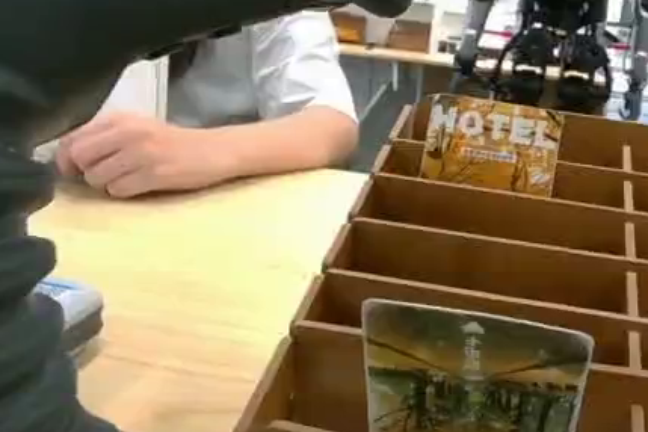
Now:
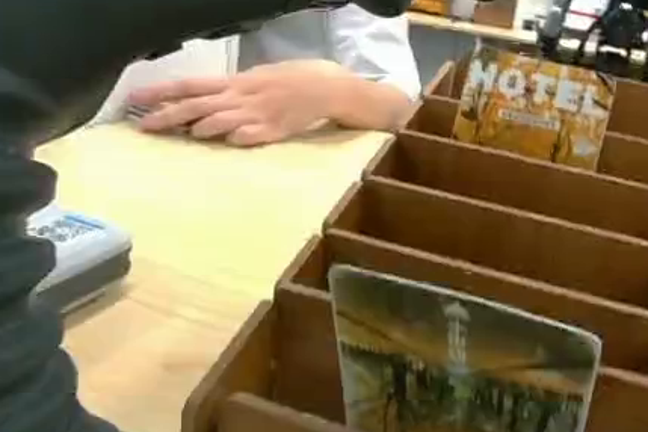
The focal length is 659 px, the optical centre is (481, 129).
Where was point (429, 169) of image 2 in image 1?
[407, 207]
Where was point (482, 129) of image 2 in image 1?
[447, 166]
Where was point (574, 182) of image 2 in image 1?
[536, 207]
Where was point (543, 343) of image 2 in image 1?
[544, 346]
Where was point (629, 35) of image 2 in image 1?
[543, 53]
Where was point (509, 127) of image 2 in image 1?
[472, 163]
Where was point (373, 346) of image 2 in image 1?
[399, 366]
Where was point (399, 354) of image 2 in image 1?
[422, 370]
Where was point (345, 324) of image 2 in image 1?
[373, 349]
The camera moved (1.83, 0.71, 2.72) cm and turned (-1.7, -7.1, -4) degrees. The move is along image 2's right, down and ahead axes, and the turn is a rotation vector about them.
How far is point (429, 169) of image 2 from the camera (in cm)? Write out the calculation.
In image 1: (407, 207)
Lens distortion: small
With the camera's turn undone = (407, 207) rotated by (1.7, 7.1, 4) degrees = (484, 184)
Parallax in x = 484 − 429 = 55 px
Pixels from centre = 484 − 481 = 3 px
Depth = (focal length × move right − pixels from centre × move ahead) / parallax = (659 × 1.83 − 3 × 2.72) / 55 = (1205.97 − 8.16) / 55 = 1197.81 / 55 = 21.8 cm
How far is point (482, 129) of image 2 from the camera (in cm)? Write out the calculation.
In image 1: (447, 166)
Lens distortion: small
With the camera's turn undone = (447, 166) rotated by (1.7, 7.1, 4) degrees = (527, 147)
Parallax in x = 527 − 482 = 45 px
Pixels from centre = 527 − 481 = 46 px
Depth = (focal length × move right − pixels from centre × move ahead) / parallax = (659 × 1.83 − 46 × 2.72) / 45 = (1205.97 − 125.12) / 45 = 1080.85 / 45 = 24.0 cm
